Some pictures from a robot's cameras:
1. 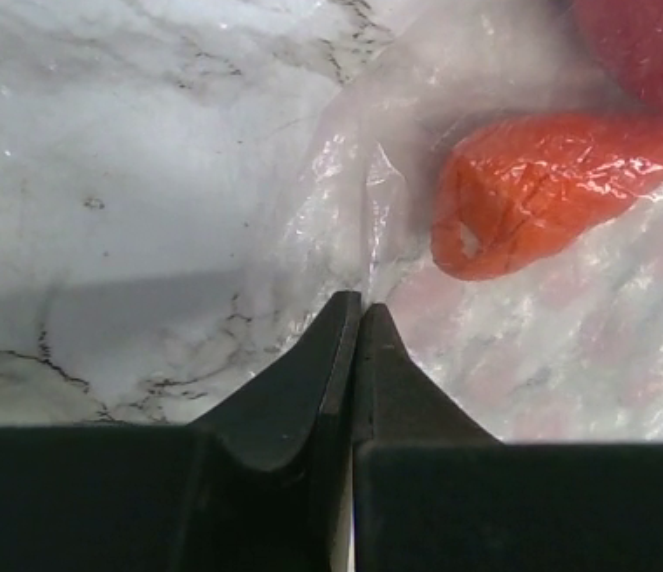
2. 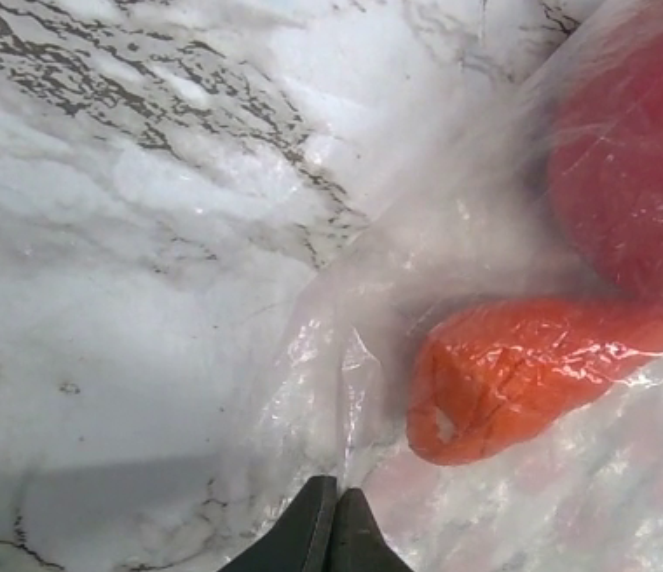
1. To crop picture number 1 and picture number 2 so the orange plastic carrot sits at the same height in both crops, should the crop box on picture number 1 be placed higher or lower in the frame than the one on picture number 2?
higher
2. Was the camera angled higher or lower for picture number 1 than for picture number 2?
lower
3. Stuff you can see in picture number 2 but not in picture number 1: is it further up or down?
up
